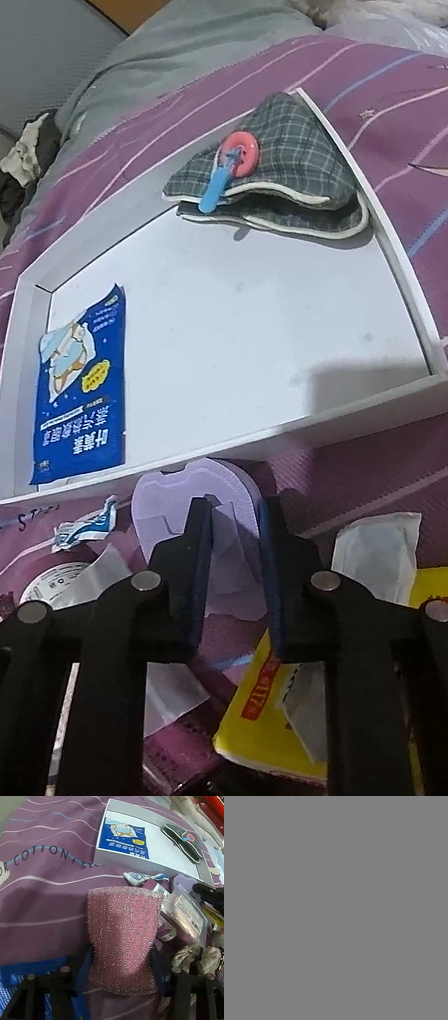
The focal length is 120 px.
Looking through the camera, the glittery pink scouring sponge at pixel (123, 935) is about 3.9 in away.
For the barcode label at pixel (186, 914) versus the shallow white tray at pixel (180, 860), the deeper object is the shallow white tray.
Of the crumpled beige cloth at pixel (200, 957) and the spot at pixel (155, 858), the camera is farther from the spot at pixel (155, 858).
